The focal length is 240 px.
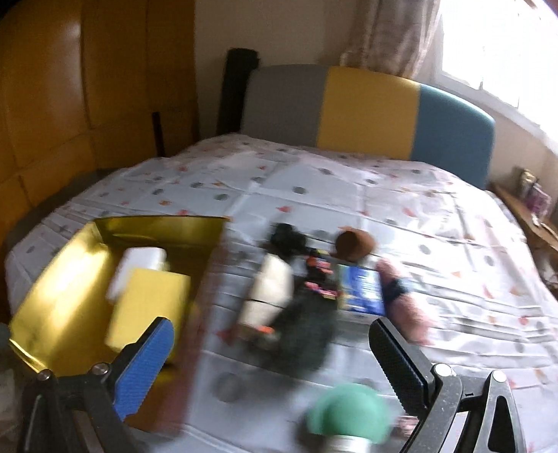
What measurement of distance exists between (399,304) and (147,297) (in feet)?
0.932

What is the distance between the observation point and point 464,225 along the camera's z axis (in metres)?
0.415

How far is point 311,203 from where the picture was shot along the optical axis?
1.570ft

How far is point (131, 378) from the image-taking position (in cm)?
5.8

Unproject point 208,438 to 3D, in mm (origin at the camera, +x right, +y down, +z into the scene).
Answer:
(-61, 181, 133)

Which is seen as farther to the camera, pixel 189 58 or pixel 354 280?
pixel 189 58

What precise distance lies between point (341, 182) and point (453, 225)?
0.978 feet

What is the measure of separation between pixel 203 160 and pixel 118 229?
36.6cm

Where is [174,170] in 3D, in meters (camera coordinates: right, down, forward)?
(-0.299, -0.167, 0.619)

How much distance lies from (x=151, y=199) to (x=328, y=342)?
1.558 ft

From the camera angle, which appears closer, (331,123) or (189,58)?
(331,123)

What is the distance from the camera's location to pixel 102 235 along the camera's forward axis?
0.344 metres

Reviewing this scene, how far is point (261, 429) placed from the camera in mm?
147

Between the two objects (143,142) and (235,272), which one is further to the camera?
(143,142)

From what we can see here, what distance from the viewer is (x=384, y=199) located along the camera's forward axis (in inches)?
20.71

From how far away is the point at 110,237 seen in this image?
34.8 centimetres

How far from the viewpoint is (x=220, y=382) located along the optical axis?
0.182 metres
